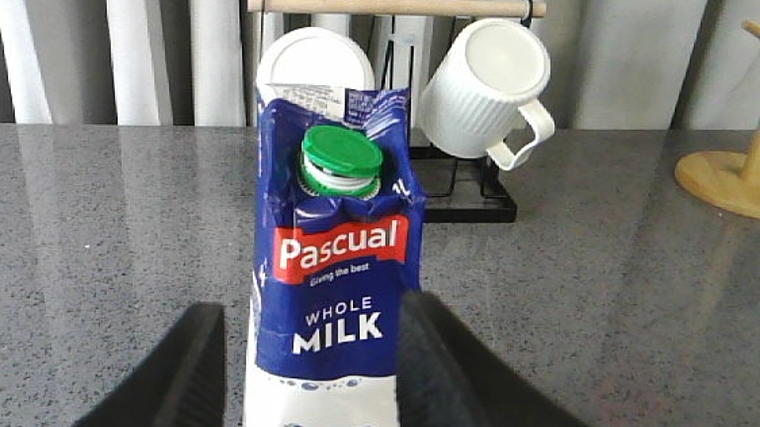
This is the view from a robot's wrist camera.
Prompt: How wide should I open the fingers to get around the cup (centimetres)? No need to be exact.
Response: 10

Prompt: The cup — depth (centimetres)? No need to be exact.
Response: 49

